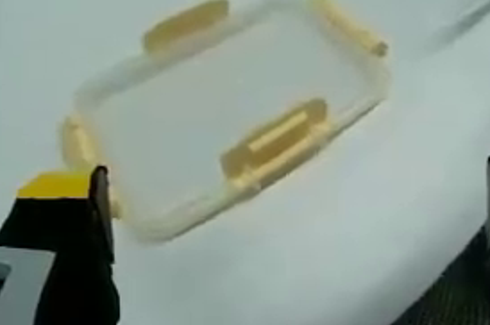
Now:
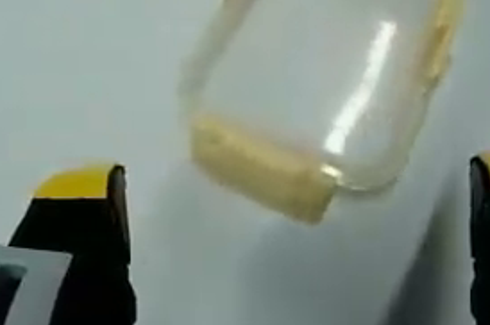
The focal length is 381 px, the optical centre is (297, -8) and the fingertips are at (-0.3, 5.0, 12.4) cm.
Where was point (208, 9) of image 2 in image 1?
[129, 52]
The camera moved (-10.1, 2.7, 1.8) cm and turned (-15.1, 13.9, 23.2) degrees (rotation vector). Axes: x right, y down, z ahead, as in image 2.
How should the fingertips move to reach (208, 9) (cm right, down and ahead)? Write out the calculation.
In image 1: (129, 52)
Lens distortion: significant, but it mostly cancels in the depth
With the camera's turn undone = (129, 52) rotated by (15.1, -13.9, -23.2) degrees = (36, 43)
Parallax in x = 36 − 208 = -172 px
Pixels from centre = 36 − 297 = -261 px
Depth = (focal length × move right − pixels from centre × move ahead) / parallax = (381 × (-10.1) − (-261) × 1.8) / (-172) = (-3848.1 − (-469.8)) / (-172) = -3378.3 / (-172) = 19.6 cm
Right of the camera = (x − centre x) × depth / focal length = (208 − 297) × 19.6 / 381 = -4.6 cm
Down from the camera = (y − centre y) × depth / focal length = (9 − (-8)) × 19.6 / 381 = 0.9 cm
Offset = (right, down, depth) − fingertips = (-4.6, 0.9, 19.6) − (-0.3, 5.0, 12.4) = (-4.3, -4.1, 7.2) cm
Would the fingertips close on that exact spot? no
